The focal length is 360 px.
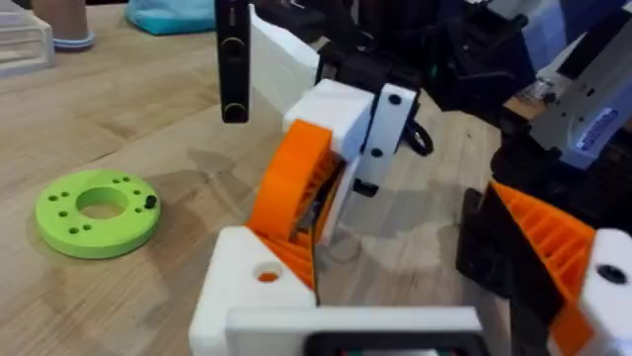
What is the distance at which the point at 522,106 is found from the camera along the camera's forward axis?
1735mm

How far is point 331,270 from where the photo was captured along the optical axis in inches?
13.99

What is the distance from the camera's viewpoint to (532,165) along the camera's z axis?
402mm

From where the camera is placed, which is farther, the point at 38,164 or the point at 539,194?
the point at 539,194

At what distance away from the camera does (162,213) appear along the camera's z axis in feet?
1.101

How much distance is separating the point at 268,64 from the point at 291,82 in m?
0.029

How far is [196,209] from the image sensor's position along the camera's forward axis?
1.156 feet

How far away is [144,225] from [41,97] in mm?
231

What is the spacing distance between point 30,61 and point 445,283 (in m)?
0.541

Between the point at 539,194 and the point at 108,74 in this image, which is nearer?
the point at 539,194

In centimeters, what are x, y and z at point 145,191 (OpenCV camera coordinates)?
(-15.0, 0.9, 32.2)

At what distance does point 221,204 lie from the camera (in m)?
0.371

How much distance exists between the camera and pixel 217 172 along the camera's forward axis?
40.4 centimetres

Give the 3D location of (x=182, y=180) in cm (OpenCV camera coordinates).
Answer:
(-13.7, -0.1, 37.6)

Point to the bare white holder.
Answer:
(248, 282)

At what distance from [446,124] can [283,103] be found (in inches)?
23.69

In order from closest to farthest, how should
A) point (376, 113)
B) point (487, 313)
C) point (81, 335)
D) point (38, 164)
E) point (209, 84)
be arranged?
point (376, 113) < point (81, 335) < point (38, 164) < point (487, 313) < point (209, 84)

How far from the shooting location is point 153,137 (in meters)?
0.411
